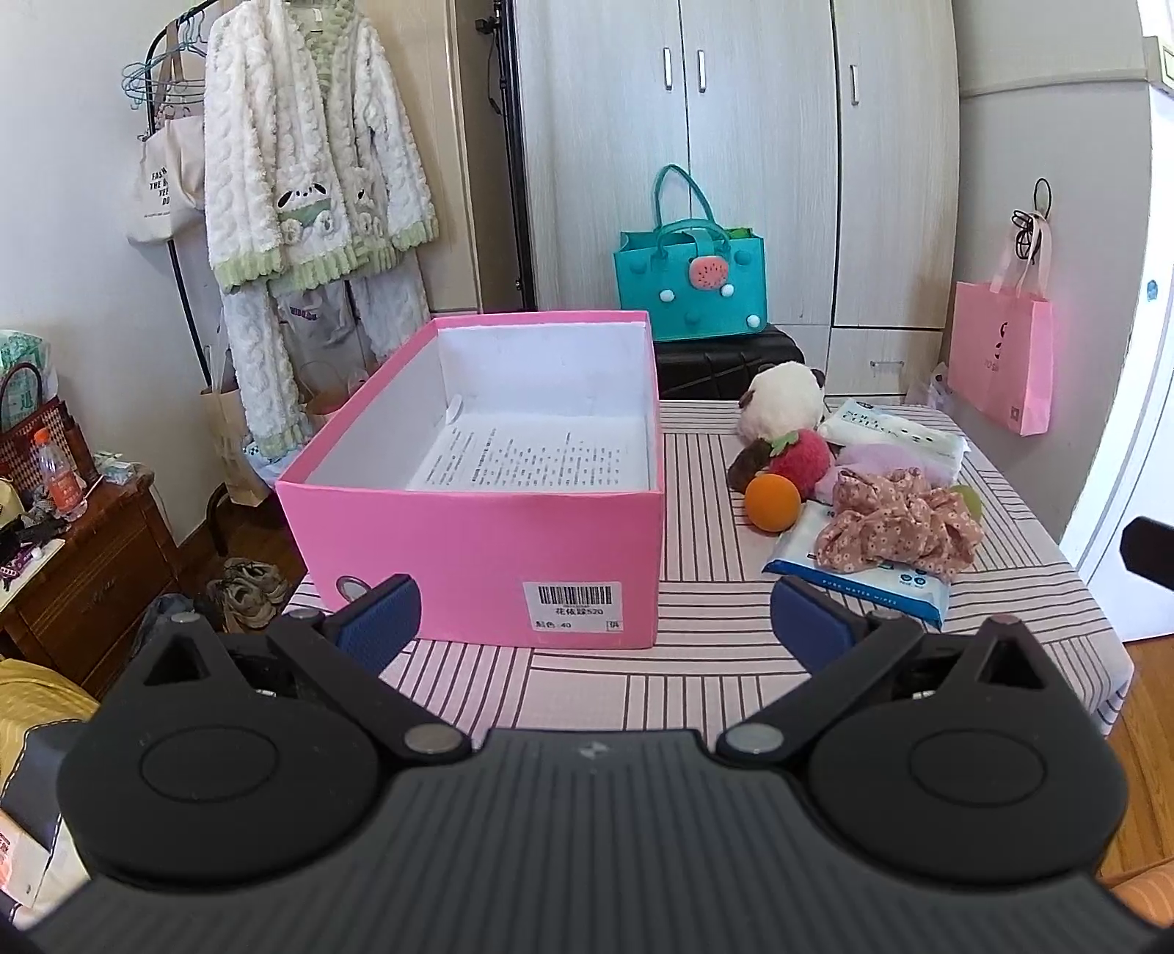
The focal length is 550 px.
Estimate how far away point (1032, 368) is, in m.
0.753
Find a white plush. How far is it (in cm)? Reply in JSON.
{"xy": [782, 401], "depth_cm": 44.1}
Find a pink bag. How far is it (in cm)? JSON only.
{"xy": [1002, 360], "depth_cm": 84.9}
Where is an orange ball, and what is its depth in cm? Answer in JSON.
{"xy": [773, 503], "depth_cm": 36.5}
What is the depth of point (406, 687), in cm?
27.3
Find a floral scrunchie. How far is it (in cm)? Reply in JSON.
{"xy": [899, 525], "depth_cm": 29.0}
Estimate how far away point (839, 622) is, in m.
0.098
